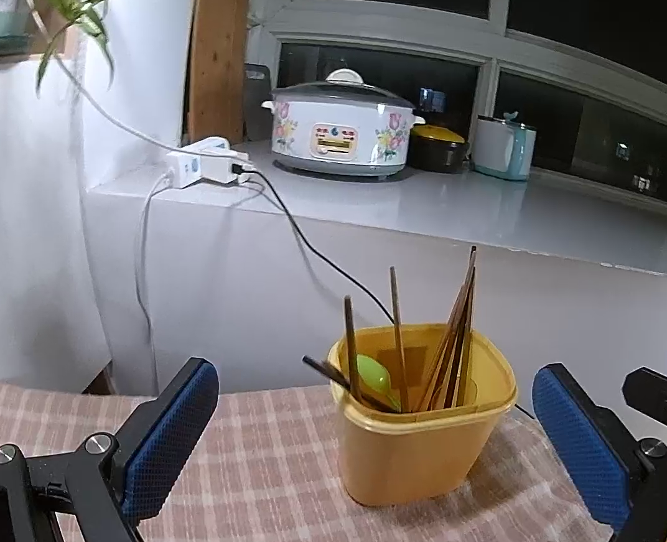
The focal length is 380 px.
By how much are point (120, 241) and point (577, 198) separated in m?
0.931

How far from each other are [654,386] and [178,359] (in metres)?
0.579

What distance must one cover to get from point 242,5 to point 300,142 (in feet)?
1.746

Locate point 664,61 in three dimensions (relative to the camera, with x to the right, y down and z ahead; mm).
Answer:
(1096, -707, 781)

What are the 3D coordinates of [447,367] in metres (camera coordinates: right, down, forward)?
(0.101, 0.087, 0.328)

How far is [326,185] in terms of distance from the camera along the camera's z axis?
0.600 m

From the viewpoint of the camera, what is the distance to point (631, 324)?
419 mm

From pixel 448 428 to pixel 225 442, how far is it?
0.760ft

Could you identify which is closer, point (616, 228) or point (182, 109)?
point (616, 228)

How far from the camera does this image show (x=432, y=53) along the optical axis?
960mm

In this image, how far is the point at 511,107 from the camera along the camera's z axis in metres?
0.988

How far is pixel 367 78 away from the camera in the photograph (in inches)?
41.45

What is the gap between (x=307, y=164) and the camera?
0.615 metres

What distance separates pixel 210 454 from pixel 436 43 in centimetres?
110.3

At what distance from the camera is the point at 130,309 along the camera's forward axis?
526 millimetres

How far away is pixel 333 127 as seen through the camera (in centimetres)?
57.8

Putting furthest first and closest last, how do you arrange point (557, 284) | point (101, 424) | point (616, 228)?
point (616, 228), point (557, 284), point (101, 424)

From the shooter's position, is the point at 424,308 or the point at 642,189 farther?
the point at 642,189

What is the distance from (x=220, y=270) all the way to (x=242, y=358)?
0.135 m

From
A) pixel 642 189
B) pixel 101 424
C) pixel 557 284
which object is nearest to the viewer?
pixel 101 424

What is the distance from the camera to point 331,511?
0.297 metres

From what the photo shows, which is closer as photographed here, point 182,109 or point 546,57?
point 182,109

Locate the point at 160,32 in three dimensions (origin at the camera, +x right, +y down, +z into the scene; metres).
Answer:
(-0.323, -0.419, 0.543)
